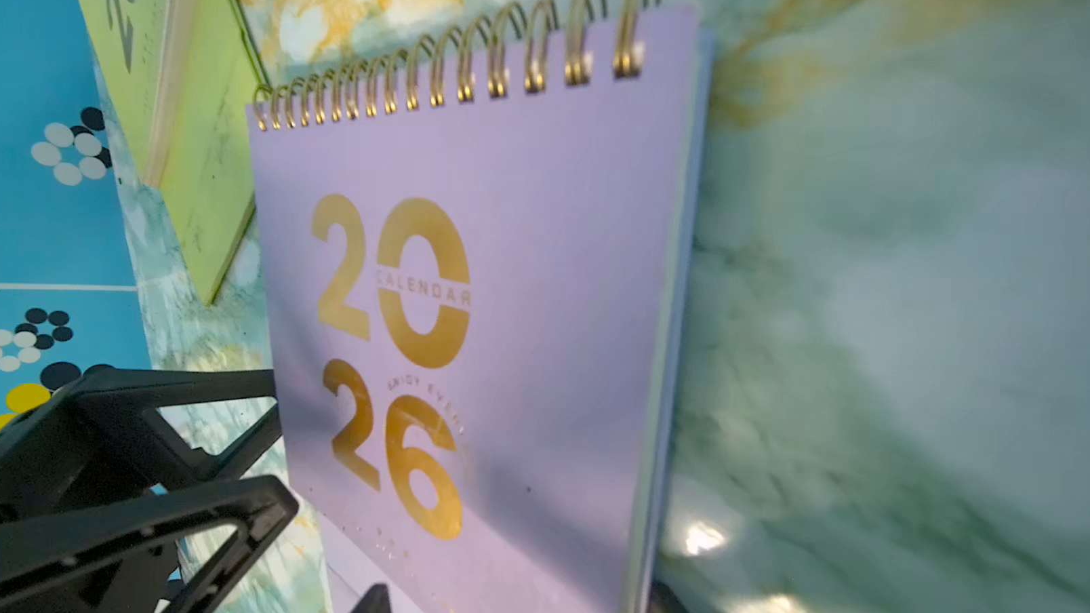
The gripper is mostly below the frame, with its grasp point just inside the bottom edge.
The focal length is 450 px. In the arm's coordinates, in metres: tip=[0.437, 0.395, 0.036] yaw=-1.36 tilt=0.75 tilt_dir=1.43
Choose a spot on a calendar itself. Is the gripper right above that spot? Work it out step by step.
Calendar itself: pixel (533, 270)
Going straight down, the gripper lands at: (531, 588)
Error right in the picture ≈ 0.002 m
Error up in the picture ≈ 0.066 m
Picture right, in the arm's axes = (cos(yaw), sin(yaw)) = (cos(-1.36), sin(-1.36)) = (0.209, -0.978)
Picture up, in the arm's axes = (-sin(yaw), cos(yaw)) = (0.978, 0.209)
Move = error right * picture right + error up * picture up = 0.002 * (0.209, -0.978) + 0.066 * (0.978, 0.209) = (0.065, 0.012) m
Target = tip + move = (0.437, 0.395) + (0.065, 0.012) = (0.502, 0.407) m
Length of the move = sqrt(0.065^2 + 0.012^2) = 0.066 m
Lined up (within 0.02 m)? 0.066 >= 0.02, so no
